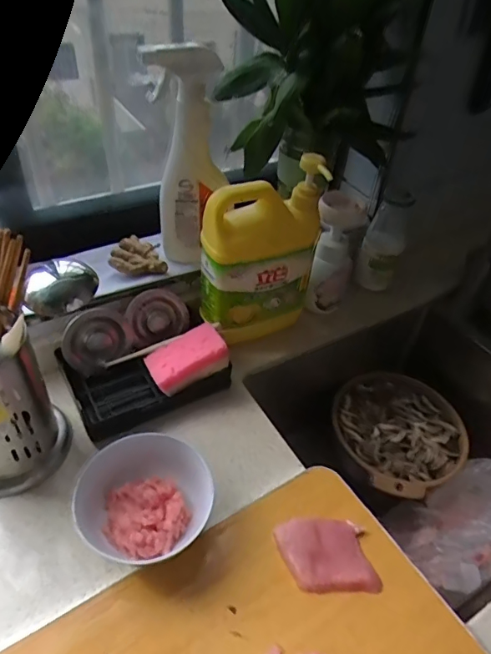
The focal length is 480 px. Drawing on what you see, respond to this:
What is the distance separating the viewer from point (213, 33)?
0.65 meters

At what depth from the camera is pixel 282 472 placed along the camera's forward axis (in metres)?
0.54

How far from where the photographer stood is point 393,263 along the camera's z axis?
0.74 metres

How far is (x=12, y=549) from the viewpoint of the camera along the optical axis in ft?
1.50

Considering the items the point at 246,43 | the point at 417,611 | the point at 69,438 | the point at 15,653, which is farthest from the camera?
the point at 246,43

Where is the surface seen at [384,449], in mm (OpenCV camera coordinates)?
(214, 189, 741)

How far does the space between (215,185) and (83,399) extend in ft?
1.00

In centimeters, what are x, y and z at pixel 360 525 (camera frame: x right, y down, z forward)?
(11.5, 20.0, 48.3)

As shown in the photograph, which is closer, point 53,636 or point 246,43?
point 53,636

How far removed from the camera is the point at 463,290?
82.9 cm

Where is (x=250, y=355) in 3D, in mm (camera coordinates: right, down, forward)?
(6, 40, 664)

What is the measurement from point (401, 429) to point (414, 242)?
1.210 ft

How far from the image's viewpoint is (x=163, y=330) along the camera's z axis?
63.3 centimetres

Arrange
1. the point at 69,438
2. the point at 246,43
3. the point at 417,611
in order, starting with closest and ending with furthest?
the point at 417,611 < the point at 69,438 < the point at 246,43

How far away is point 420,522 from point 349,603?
0.821 ft

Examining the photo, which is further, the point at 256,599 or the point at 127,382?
the point at 127,382

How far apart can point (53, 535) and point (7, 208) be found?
41.3 centimetres

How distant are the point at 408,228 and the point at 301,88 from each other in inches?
15.67

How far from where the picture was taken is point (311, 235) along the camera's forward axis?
23.19 inches

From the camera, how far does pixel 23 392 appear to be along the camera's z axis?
45.4 cm

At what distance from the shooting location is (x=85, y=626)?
1.329ft

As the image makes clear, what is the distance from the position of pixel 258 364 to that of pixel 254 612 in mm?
303

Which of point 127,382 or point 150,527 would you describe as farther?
point 127,382
